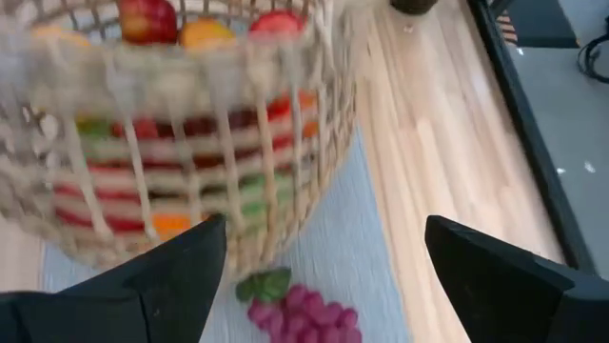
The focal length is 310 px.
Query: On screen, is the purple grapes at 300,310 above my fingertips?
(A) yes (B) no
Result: B
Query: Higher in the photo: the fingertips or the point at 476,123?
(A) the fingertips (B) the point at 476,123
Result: B
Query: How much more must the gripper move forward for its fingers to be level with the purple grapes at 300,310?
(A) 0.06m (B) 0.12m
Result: B
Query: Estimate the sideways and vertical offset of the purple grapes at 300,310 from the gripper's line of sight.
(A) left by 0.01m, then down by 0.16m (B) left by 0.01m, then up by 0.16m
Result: A
